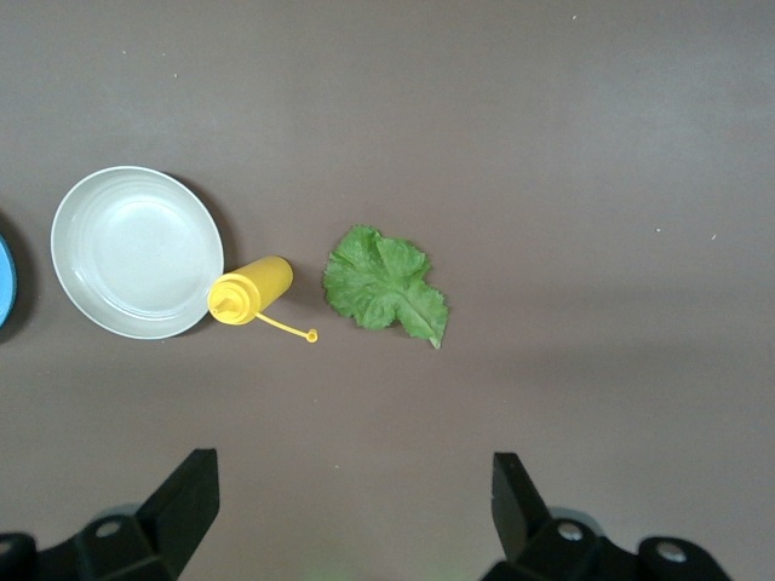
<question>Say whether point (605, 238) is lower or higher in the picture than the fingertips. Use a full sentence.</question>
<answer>In the picture, point (605, 238) appears higher than the fingertips.</answer>
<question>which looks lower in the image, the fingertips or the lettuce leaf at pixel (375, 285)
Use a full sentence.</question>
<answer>The fingertips are lower in the image.</answer>
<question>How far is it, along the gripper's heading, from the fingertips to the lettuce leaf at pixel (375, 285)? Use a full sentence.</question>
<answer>The along-axis distance from the fingertips to the lettuce leaf at pixel (375, 285) works out to 38.5 cm.</answer>
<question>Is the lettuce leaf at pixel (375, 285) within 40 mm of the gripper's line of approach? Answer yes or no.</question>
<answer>yes</answer>
